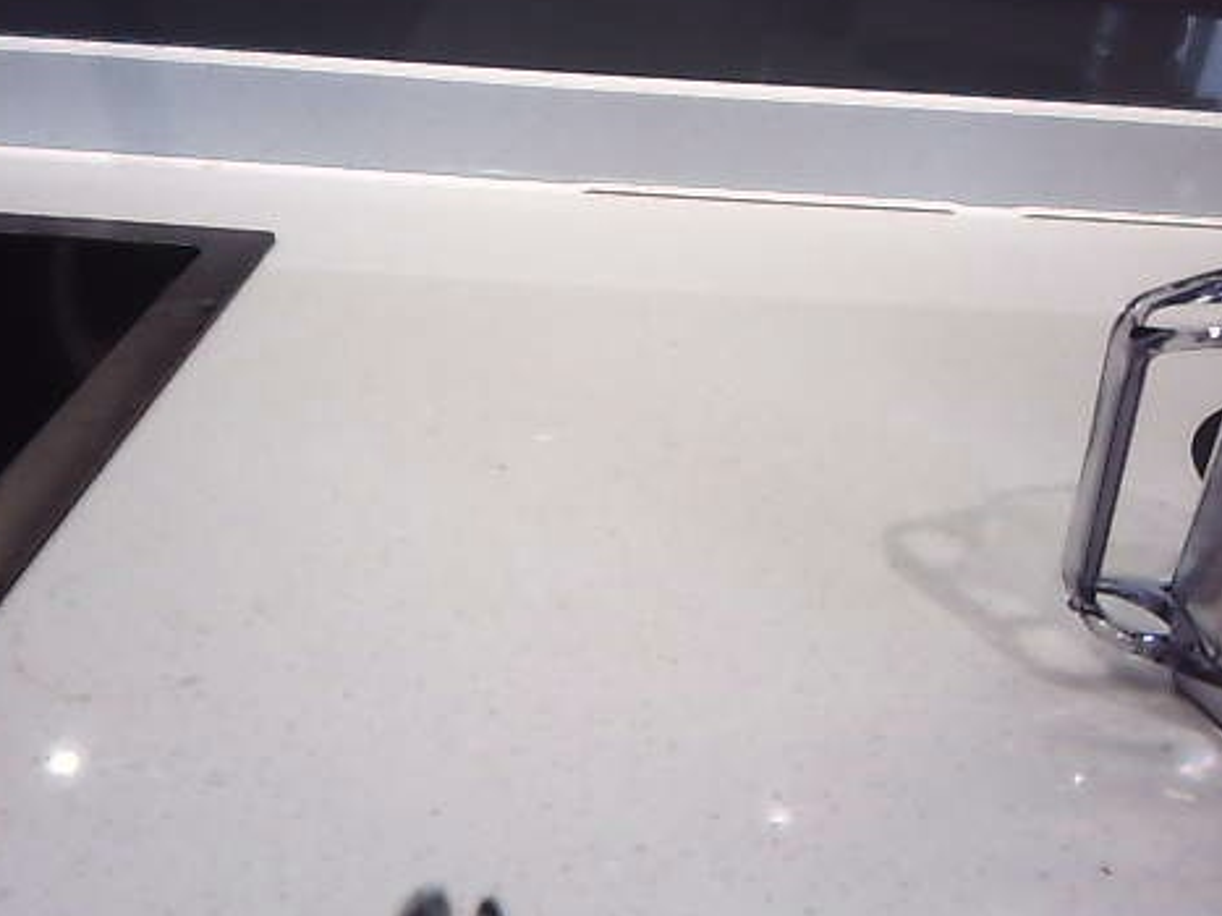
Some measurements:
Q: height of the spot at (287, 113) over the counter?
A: 0.9 in.
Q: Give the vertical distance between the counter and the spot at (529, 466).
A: 0.0 in.
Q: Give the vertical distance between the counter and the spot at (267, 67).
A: 1.8 in.
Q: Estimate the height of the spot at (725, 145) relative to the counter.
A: 0.8 in.
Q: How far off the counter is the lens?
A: 7.1 in.
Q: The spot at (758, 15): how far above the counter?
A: 3.4 in.
